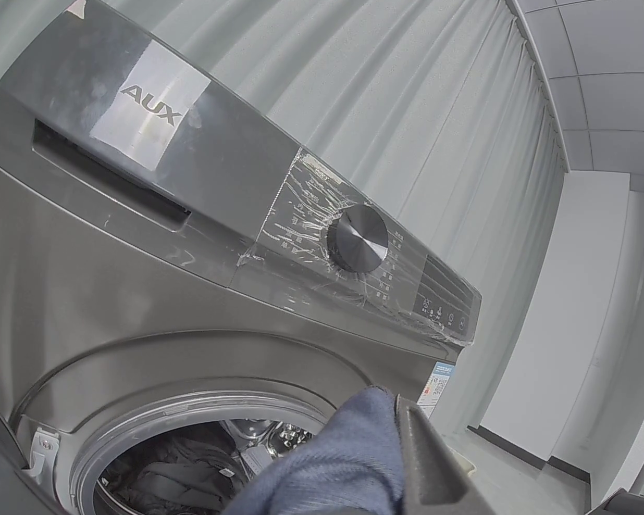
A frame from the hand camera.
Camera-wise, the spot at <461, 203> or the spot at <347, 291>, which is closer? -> The spot at <347, 291>
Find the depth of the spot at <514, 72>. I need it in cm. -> 131.4 cm
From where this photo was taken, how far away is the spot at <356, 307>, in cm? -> 26.0 cm
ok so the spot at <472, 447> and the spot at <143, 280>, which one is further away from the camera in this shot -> The spot at <472, 447>
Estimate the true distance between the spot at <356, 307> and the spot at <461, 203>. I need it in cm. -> 117.0 cm
